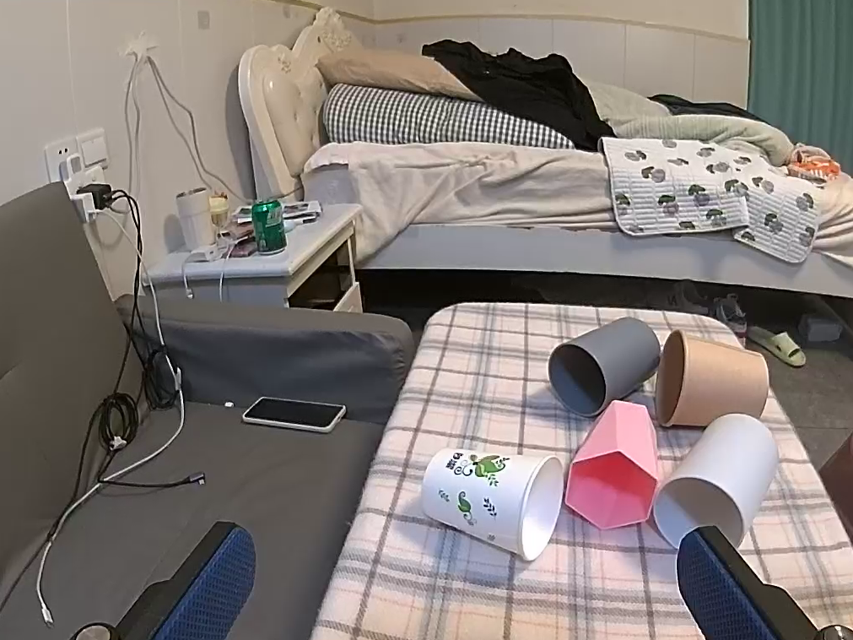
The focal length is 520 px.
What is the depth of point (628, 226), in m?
1.345
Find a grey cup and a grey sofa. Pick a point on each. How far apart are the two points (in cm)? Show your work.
Grey cup: pixel (602, 352), depth ≈ 45.0 cm
Grey sofa: pixel (20, 437), depth ≈ 53.8 cm
Difference across the image ≈ 76.5 cm
Depth difference = 53.8 − 45.0 = 8.8 cm
Total distance = √(difference across the image² + depth difference²) = √(76.5² + 8.8²) = 77.0 cm
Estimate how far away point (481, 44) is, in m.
2.362
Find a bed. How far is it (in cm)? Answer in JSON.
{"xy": [569, 200], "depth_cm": 136.3}
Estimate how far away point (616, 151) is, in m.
1.342
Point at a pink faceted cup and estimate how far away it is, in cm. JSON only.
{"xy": [611, 475], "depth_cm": 34.1}
